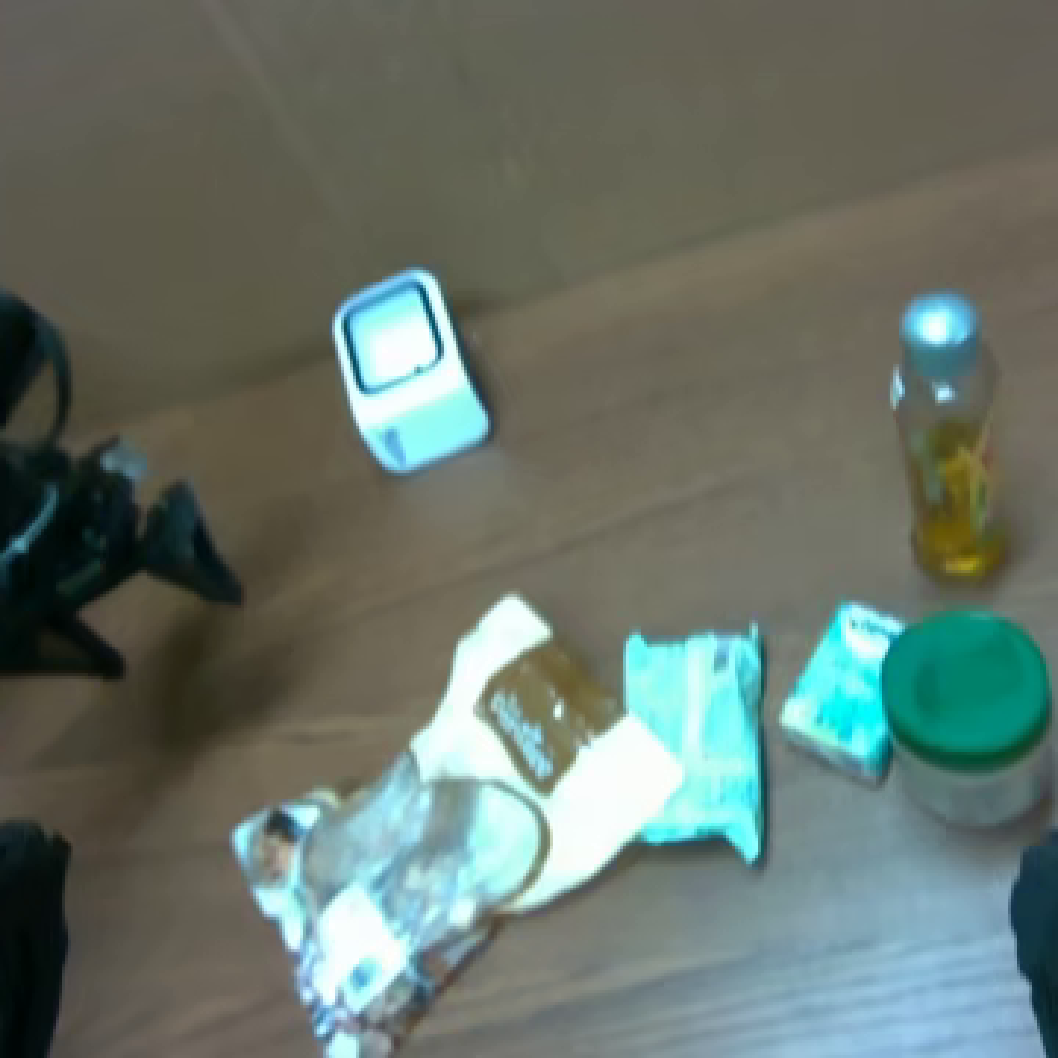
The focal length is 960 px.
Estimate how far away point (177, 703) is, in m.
0.668
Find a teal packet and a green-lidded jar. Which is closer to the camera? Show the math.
Teal packet: pixel (692, 677), depth ≈ 50.6 cm
Green-lidded jar: pixel (965, 665), depth ≈ 39.1 cm
Comparison: 39.1 < 50.6
Closer to the camera: green-lidded jar
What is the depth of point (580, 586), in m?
0.600
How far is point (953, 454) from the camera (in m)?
0.437
